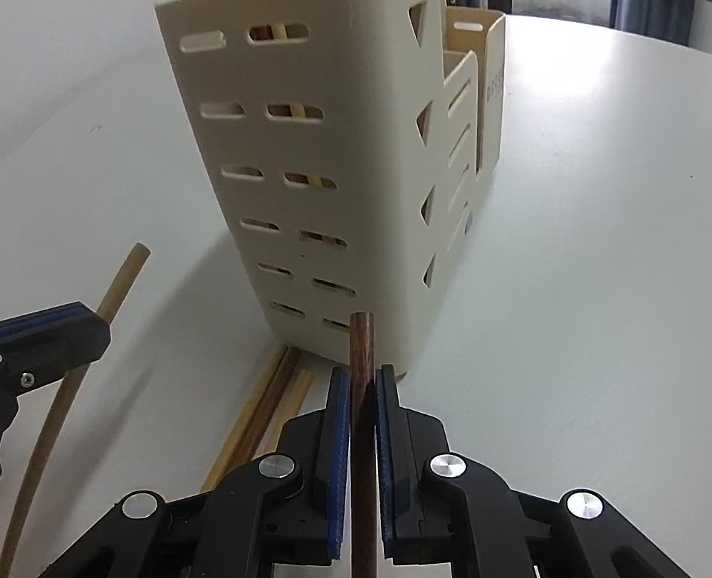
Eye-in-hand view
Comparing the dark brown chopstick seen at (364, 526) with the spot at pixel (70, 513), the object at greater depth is the spot at pixel (70, 513).
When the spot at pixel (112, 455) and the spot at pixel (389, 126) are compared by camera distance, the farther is the spot at pixel (112, 455).
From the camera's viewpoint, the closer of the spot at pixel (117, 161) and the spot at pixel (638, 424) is the spot at pixel (638, 424).
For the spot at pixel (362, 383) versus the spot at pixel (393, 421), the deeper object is the spot at pixel (362, 383).
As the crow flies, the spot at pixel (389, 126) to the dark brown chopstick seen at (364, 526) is 0.112 m.
